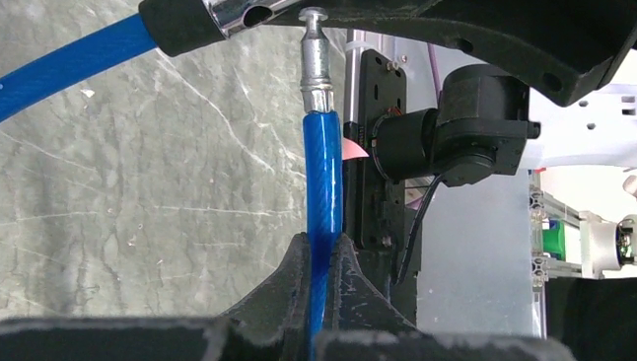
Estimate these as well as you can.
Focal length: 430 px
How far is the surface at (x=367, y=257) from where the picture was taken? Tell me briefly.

Roughly 0.395 metres.

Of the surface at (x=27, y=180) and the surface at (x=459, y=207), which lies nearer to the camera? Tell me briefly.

The surface at (x=27, y=180) sits closer.

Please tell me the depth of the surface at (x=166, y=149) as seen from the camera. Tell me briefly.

0.274 metres.

